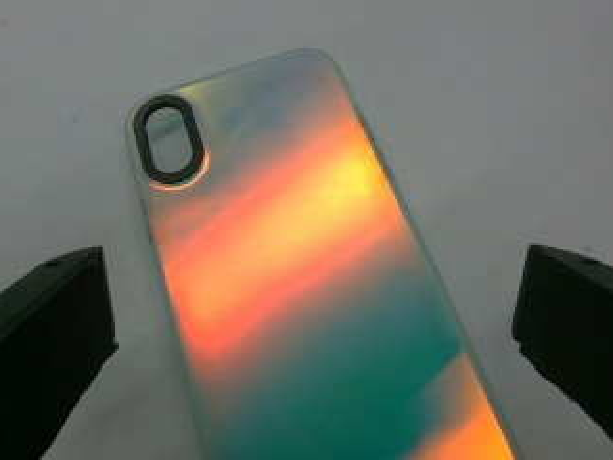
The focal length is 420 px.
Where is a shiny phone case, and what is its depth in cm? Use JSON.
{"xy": [295, 278], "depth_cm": 12.8}
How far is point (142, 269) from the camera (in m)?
0.130
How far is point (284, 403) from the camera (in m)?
0.116
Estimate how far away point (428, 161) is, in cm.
14.1
